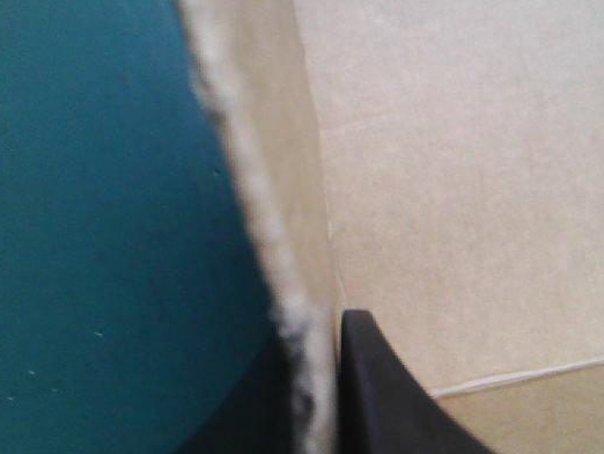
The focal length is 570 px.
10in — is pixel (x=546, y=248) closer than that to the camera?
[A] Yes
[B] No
[A] Yes

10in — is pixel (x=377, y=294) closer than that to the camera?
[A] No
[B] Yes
[B] Yes

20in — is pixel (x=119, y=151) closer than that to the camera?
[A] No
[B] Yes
[B] Yes

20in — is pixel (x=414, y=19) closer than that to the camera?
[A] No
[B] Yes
[B] Yes

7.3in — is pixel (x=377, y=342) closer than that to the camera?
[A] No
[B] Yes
[B] Yes

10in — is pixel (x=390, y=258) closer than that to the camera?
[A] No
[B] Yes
[B] Yes

